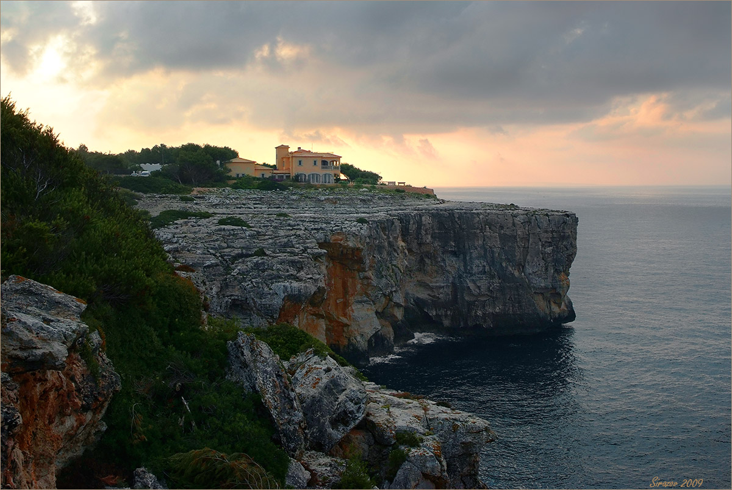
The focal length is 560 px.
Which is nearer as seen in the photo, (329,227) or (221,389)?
(221,389)

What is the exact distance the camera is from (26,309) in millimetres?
13859

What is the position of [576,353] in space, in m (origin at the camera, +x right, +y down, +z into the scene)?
(21.77, 11.22, 57.84)

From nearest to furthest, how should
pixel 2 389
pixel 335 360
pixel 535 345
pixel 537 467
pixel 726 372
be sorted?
pixel 2 389
pixel 335 360
pixel 537 467
pixel 726 372
pixel 535 345

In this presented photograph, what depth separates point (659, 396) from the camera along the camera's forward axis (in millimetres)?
45812

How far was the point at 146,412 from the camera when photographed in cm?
1653

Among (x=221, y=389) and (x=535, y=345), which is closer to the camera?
(x=221, y=389)

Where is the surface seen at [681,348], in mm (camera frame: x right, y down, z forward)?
(32082, 10570, 56750)

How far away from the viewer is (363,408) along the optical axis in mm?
21141

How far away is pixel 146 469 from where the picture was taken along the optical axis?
14609mm

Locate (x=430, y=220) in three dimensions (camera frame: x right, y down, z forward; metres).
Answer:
(7.59, -2.84, 65.88)

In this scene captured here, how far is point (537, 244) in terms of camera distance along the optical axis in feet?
227

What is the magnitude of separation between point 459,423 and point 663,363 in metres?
38.0

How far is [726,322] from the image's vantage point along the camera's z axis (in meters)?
65.8

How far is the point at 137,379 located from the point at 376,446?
9215mm

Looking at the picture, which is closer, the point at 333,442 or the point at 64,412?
the point at 64,412

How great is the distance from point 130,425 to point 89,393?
164 cm

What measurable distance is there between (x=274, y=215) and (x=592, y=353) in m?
35.4

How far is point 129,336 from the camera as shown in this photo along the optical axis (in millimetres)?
18641

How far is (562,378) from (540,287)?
1958cm

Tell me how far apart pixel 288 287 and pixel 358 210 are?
23.1 meters

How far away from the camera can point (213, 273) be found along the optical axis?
40562 millimetres

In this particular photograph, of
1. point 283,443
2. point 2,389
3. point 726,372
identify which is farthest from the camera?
point 726,372
